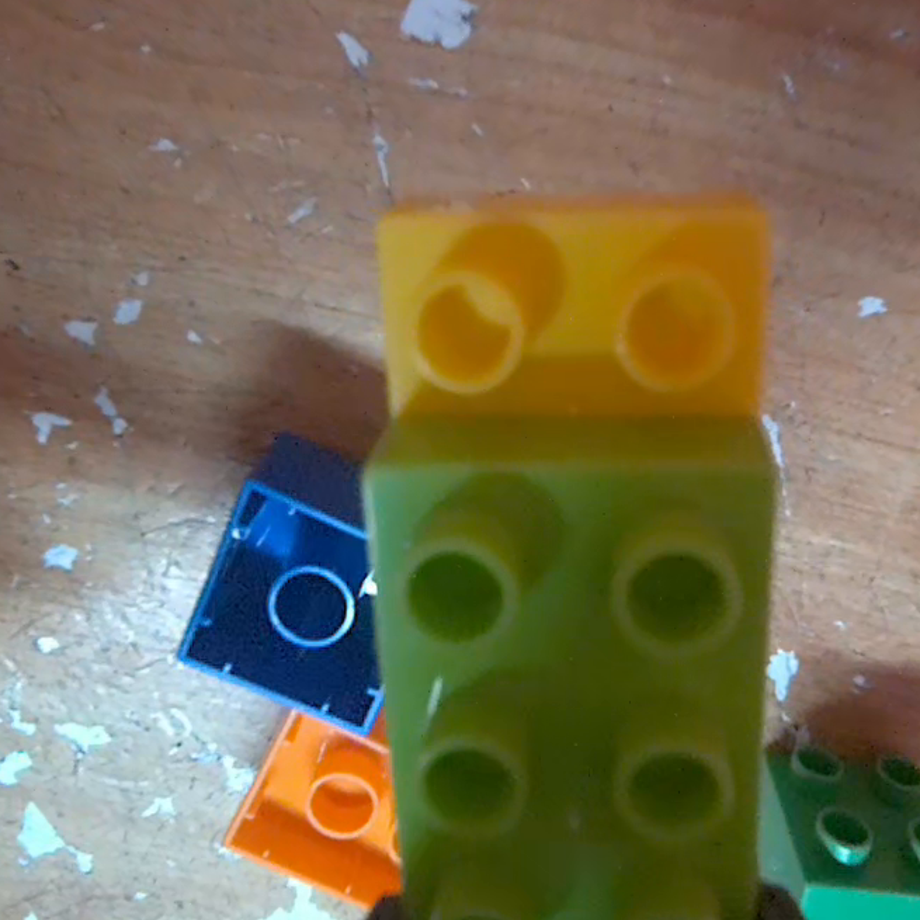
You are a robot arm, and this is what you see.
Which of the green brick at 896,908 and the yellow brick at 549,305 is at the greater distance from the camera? The green brick
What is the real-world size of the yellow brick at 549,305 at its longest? Approximately 3.0 cm
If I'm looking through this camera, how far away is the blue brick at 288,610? Approximately 14.9 cm
